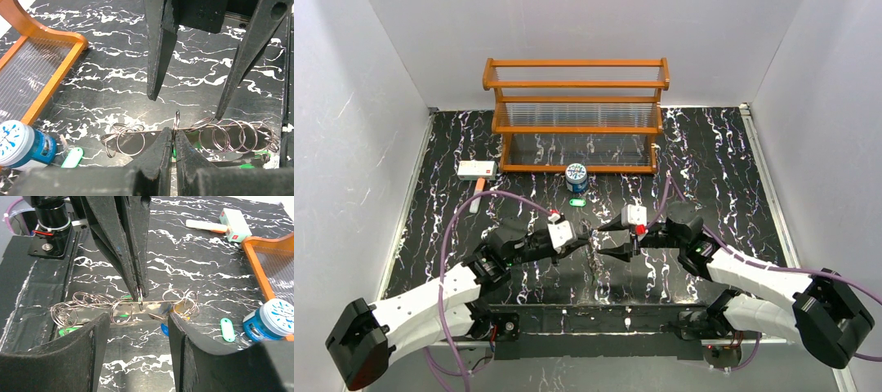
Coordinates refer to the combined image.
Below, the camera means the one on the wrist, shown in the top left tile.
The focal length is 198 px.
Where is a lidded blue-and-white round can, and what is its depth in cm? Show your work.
Position in the image: (14, 145)
Edges: (15, 169), (26, 124)
Size in the image = sqrt((26 - 15)**2 + (169 - 124)**2) = 46 px
Actual size ~ 6.6 cm
Depth = focal length * actual size / size in the image = 198 * 6.6 / 46 = 28.4 cm
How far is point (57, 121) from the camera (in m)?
0.36
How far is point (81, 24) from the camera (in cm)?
49.8
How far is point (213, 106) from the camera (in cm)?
32.9
